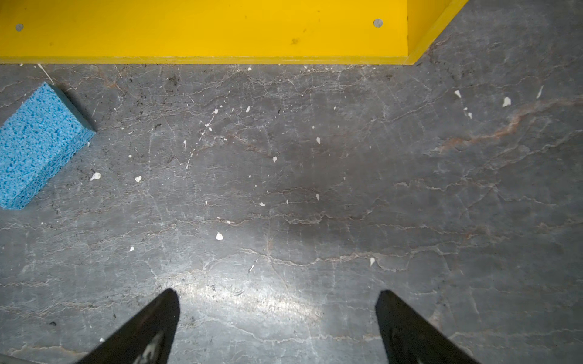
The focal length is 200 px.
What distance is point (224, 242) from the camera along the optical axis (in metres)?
0.22

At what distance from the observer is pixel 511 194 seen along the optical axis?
0.659 feet

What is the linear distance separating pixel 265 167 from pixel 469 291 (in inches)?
9.01

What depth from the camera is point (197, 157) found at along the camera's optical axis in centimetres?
22.7

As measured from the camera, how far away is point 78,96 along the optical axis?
246mm

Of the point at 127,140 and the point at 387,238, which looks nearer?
the point at 387,238

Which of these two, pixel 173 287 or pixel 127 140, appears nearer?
pixel 173 287

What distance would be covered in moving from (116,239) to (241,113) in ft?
0.62

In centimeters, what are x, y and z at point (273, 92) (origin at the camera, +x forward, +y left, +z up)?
(22.9, 0.8, 9.4)

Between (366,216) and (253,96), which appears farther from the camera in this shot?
(253,96)

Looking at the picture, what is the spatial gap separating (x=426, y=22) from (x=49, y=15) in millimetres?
418

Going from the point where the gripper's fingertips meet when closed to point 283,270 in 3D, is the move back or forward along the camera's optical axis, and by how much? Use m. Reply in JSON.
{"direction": "forward", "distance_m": 0.114}

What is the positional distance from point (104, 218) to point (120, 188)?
3.5 cm

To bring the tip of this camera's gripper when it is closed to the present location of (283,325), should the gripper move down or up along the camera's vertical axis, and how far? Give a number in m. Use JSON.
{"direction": "down", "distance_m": 0.083}

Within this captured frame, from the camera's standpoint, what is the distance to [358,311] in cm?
20.0

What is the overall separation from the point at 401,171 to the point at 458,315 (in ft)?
0.45

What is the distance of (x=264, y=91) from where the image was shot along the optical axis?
229 millimetres

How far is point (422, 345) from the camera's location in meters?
0.07

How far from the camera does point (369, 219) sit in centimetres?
20.8

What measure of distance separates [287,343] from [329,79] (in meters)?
0.26

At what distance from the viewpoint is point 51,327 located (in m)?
0.22

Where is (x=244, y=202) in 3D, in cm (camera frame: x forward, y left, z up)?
(21.9, 3.9, -2.0)

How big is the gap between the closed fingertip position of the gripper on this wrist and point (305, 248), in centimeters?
11.8

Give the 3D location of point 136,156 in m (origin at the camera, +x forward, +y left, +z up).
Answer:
(0.233, 0.164, 0.028)

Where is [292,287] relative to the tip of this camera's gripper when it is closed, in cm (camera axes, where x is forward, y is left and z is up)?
(11.1, -1.2, -4.9)
